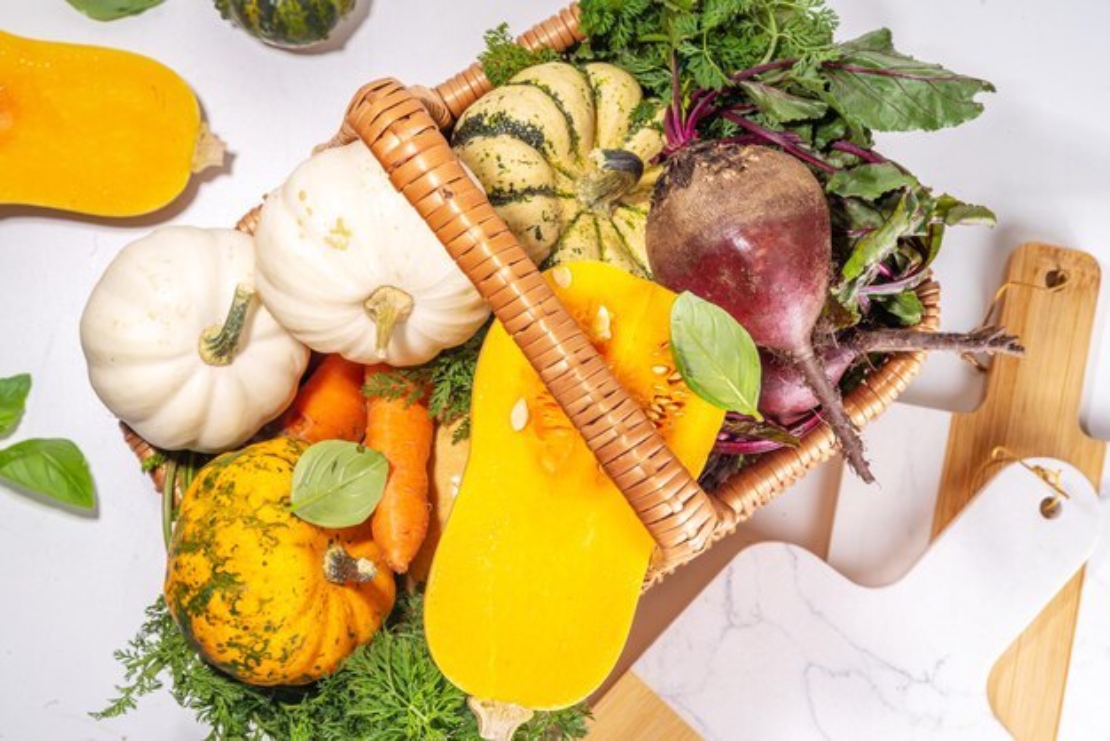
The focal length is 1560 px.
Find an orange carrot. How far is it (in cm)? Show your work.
Position in the image: (403, 475)
Endpoints: (387, 366), (405, 571)
Apparent size = √((405 − 387)² + (571 − 366)²) = 206 px
True size ≈ 9.0 cm
Distance from the camera = focal length × true size / apparent size = 1560 × 9.0 / 206 = 68.2 cm
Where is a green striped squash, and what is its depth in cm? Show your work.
Position in the image: (568, 162)
Endpoints: (509, 80), (648, 272)
Apparent size = √((648 − 509)² + (272 − 80)²) = 237 px
True size ≈ 10.2 cm
Distance from the camera = focal length × true size / apparent size = 1560 × 10.2 / 237 = 67.1 cm
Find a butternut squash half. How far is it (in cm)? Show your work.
Position in the image: (554, 507)
Endpoints: (497, 702), (625, 273)
Apparent size = √((625 − 497)² + (702 − 273)²) = 448 px
True size ≈ 17.1 cm
Distance from the camera = focal length × true size / apparent size = 1560 × 17.1 / 448 = 59.5 cm
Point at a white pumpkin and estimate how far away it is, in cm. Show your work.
Position in the image: (360, 265)
Endpoints: (279, 188), (453, 346)
Apparent size = √((453 − 279)² + (346 − 188)²) = 235 px
True size ≈ 9.4 cm
Distance from the camera = focal length × true size / apparent size = 1560 × 9.4 / 235 = 62.4 cm
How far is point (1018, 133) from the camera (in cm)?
82.3
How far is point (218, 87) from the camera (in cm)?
76.9
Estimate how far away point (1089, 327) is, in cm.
77.8
